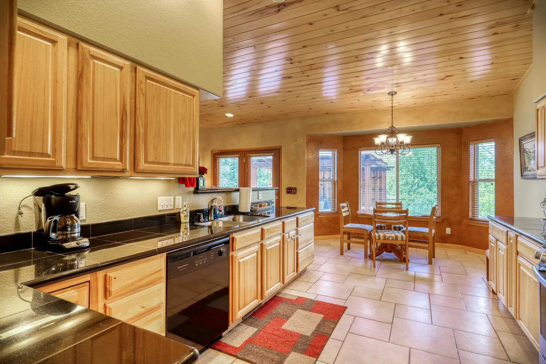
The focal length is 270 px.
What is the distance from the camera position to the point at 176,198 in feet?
8.30

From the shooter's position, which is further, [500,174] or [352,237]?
[352,237]

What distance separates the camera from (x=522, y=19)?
231 centimetres

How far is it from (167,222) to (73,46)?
1.46 meters

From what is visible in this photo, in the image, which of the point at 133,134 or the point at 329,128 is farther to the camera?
the point at 329,128

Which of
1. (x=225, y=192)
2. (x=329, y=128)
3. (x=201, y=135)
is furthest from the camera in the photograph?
(x=201, y=135)

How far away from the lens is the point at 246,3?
220 cm

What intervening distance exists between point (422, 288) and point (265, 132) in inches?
169

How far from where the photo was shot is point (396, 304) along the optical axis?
286 centimetres

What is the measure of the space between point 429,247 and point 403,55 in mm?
2837

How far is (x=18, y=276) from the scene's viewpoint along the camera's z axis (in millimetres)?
1127

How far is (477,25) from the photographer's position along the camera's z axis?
94.3 inches

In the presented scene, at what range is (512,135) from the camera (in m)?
4.30

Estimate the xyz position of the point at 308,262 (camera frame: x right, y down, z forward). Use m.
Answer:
(0.49, 1.12, 3.82)

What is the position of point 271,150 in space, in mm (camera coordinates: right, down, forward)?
(-37, -704, 6215)

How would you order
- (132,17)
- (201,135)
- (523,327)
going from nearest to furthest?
(132,17)
(523,327)
(201,135)

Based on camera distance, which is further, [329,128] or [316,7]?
[329,128]

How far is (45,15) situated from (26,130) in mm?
579

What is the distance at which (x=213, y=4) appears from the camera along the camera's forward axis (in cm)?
225

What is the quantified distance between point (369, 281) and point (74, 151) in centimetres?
339

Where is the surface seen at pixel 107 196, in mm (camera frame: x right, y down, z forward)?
(-1185, 106, 1968)

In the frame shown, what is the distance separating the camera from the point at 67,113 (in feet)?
4.76

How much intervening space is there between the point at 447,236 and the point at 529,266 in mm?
3616
